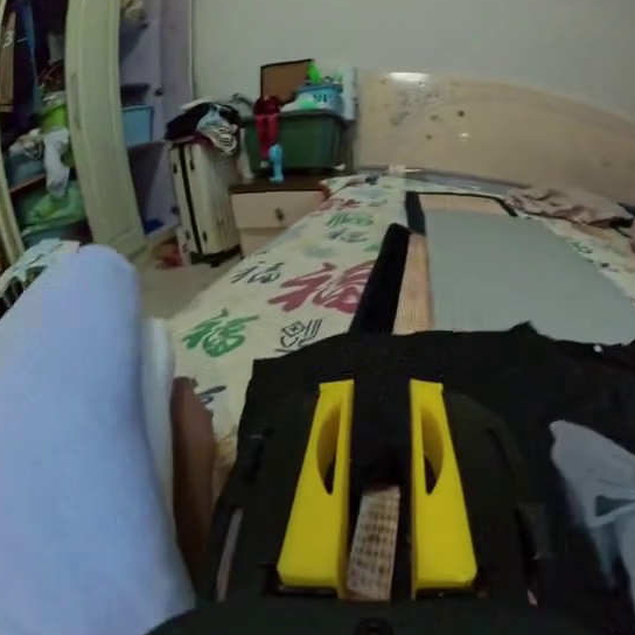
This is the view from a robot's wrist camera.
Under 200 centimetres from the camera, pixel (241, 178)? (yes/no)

No.

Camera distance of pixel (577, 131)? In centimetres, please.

177.3 centimetres.

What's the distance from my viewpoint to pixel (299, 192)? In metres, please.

2.058 metres.

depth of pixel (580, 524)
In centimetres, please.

22.8 centimetres.

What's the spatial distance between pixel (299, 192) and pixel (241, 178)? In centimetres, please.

83.9 centimetres.

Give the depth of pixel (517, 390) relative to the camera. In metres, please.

0.414 metres.

